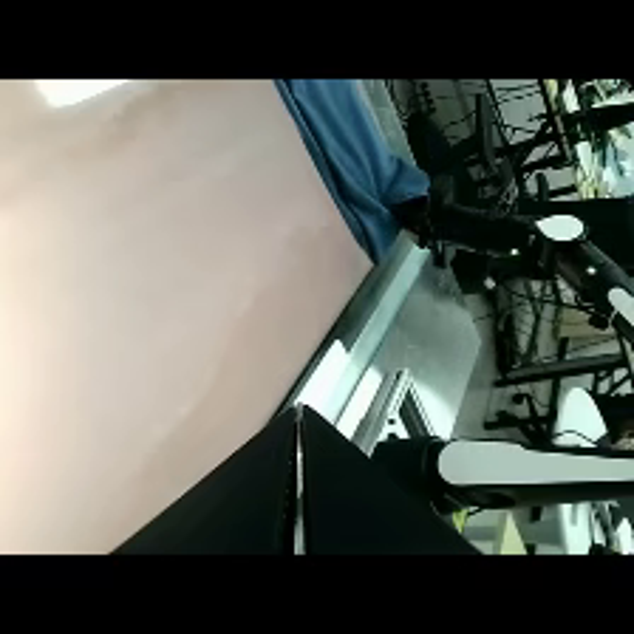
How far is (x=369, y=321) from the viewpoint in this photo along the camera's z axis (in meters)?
0.94

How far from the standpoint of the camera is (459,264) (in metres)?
2.08

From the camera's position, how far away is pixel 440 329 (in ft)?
3.83

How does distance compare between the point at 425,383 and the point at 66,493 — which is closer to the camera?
the point at 66,493

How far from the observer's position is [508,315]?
3.89m

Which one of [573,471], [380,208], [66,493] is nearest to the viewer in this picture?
[66,493]

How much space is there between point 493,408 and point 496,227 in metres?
2.72

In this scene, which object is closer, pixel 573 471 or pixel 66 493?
pixel 66 493

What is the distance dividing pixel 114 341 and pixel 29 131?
0.18 meters

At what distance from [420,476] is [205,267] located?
341 millimetres

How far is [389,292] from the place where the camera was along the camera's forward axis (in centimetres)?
100.3

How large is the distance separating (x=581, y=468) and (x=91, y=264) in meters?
0.53

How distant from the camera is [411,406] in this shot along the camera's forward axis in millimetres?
981

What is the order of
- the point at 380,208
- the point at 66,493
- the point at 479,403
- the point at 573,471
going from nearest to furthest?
1. the point at 66,493
2. the point at 573,471
3. the point at 380,208
4. the point at 479,403

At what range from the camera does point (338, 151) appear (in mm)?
964

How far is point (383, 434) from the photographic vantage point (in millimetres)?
875

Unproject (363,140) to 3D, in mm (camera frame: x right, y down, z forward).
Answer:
(104, -287, 1037)

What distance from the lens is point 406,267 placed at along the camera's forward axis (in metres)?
1.07

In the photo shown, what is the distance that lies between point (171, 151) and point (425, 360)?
1.910ft

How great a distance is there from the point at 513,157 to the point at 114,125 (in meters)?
2.46

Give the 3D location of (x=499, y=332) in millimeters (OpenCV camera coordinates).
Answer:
(1155, 26, 3849)

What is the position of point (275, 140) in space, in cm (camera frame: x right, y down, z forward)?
(-2.4, -23.3, 84.1)

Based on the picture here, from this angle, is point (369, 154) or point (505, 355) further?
point (505, 355)
